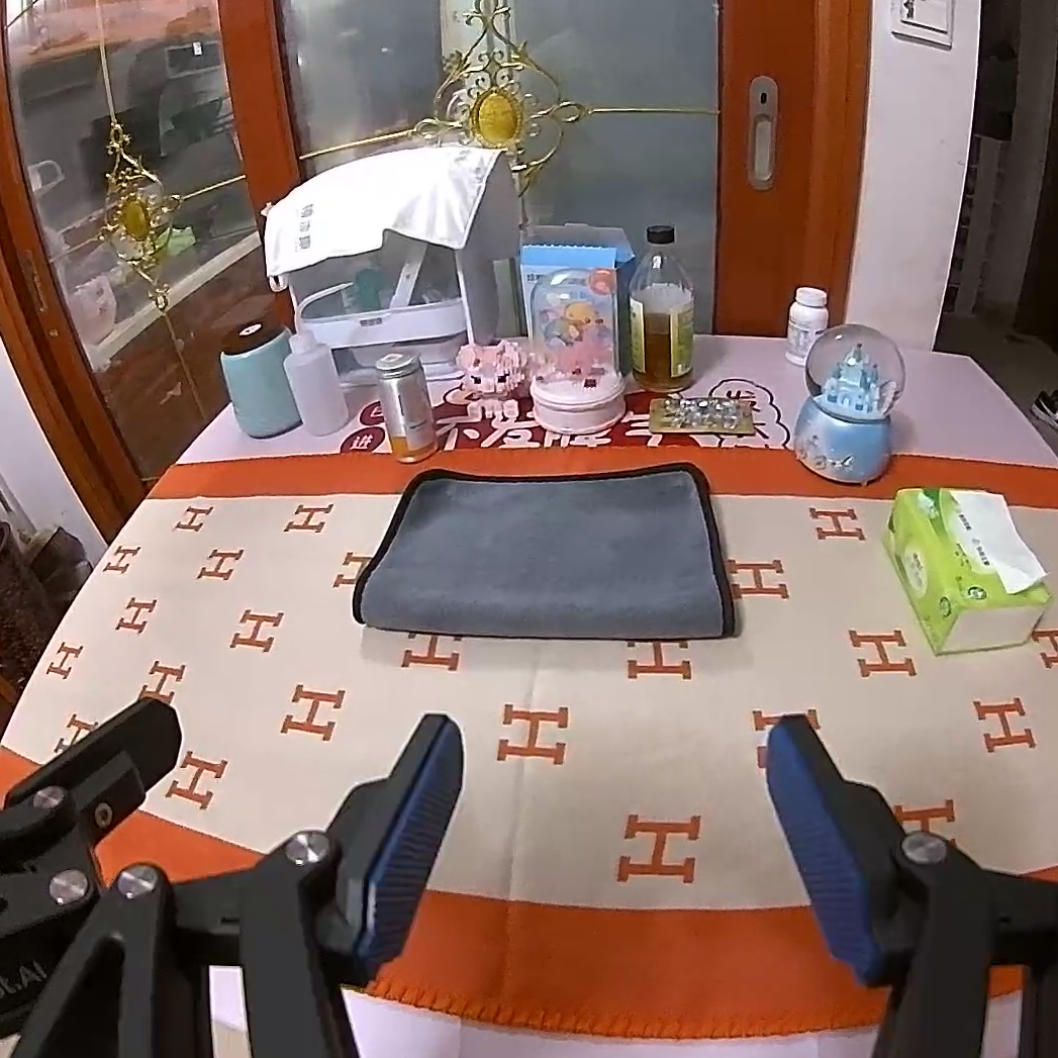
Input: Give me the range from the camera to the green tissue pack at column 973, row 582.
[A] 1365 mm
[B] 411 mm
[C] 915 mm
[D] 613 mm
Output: [B] 411 mm
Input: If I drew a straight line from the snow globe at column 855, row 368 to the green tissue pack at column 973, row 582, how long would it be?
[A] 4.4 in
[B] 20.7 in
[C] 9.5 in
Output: [C] 9.5 in
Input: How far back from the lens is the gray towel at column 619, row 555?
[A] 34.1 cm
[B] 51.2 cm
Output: [B] 51.2 cm
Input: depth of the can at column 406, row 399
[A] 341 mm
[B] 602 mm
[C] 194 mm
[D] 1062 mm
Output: [B] 602 mm
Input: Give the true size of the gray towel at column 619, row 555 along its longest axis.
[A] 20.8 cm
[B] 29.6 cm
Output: [B] 29.6 cm
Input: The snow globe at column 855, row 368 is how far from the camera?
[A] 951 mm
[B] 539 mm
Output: [B] 539 mm
